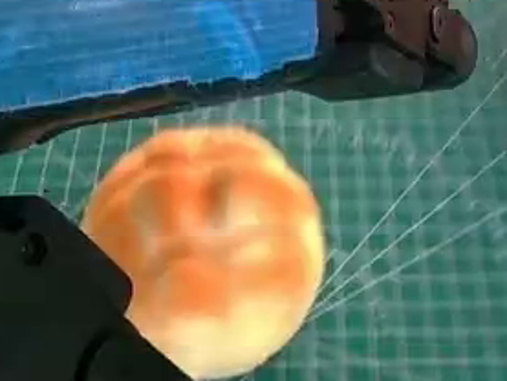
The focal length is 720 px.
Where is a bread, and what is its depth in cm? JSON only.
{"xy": [205, 215], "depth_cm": 19.6}
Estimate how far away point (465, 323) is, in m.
0.23
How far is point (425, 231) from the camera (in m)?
0.25
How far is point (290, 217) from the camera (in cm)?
20.5
